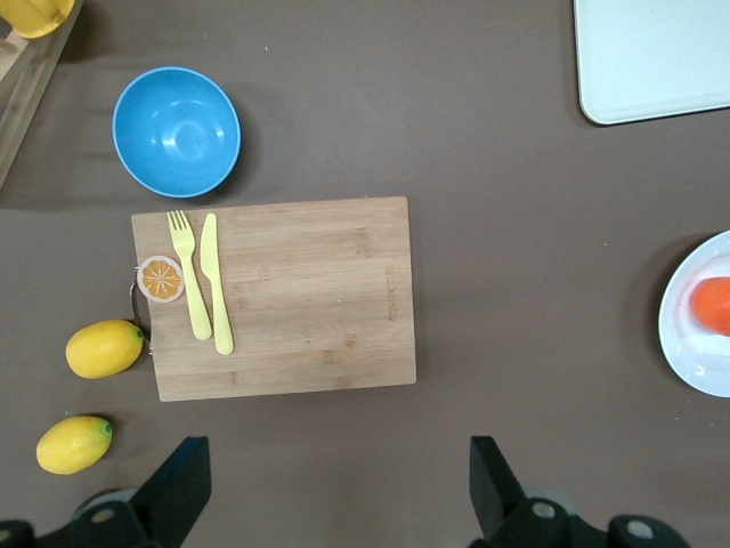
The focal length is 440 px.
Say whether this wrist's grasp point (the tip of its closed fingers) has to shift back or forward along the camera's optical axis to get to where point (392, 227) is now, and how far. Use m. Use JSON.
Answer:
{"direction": "forward", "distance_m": 0.368}

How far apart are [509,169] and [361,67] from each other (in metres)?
0.215

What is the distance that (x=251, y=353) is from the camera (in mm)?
551

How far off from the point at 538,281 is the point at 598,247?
8.7 cm

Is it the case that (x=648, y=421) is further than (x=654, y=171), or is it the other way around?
(x=648, y=421)

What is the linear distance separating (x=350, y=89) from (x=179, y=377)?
0.409 m

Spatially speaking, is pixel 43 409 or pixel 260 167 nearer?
pixel 260 167

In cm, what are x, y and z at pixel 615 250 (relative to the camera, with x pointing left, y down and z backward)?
(-31.6, -3.6, -56.2)

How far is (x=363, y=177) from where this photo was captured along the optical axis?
534 mm

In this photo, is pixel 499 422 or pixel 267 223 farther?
pixel 499 422

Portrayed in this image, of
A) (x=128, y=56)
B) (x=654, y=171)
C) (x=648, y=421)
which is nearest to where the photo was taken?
(x=128, y=56)

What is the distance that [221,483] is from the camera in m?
0.593

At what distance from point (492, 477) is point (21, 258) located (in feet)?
2.043

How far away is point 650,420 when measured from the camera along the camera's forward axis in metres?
0.603

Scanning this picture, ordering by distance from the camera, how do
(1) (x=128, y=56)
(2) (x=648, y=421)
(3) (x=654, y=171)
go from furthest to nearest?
(2) (x=648, y=421) > (3) (x=654, y=171) > (1) (x=128, y=56)

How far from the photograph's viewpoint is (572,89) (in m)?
0.528

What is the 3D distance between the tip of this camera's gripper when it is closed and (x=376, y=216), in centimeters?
39.1

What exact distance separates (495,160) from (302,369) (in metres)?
0.351

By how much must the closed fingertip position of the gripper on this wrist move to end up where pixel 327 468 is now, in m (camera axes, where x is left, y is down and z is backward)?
(0.045, 0.194, -0.431)

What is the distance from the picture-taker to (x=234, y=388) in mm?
557

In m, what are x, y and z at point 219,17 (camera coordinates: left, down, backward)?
(0.170, -0.298, -0.500)

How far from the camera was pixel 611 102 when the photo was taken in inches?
20.87

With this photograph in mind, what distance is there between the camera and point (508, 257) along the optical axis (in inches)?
21.95

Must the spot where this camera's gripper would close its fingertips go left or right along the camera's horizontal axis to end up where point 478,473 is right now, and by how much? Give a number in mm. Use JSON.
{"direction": "right", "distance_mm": 44}

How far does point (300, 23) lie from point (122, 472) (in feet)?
2.004

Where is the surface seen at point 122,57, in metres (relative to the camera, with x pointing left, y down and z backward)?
(0.282, -0.254, -0.503)

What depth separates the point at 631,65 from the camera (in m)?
0.525
